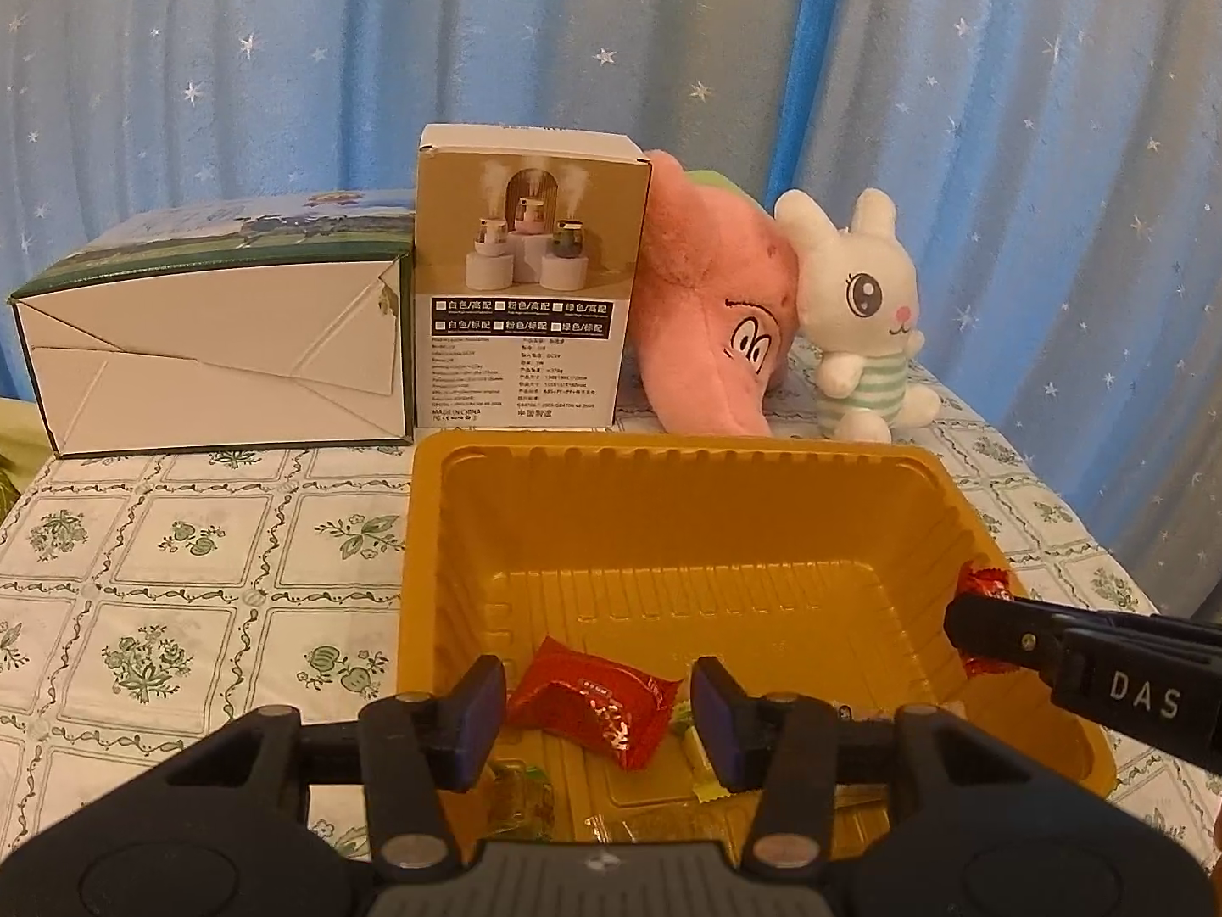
Prompt: how long is the thing, the red foil packet located at x=610, y=708
(in mm) A rough figure will do.
Response: I make the red foil packet located at x=610, y=708 about 59 mm.

Prompt: Is the red foil packet located at x=610, y=708 more than 60 mm wide, edge to edge?
Response: Nope

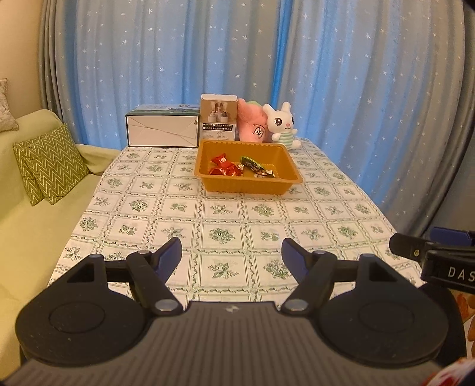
Prompt: Is the orange tray located at x=274, y=157 more than 100 mm wide, edge to edge?
Response: Yep

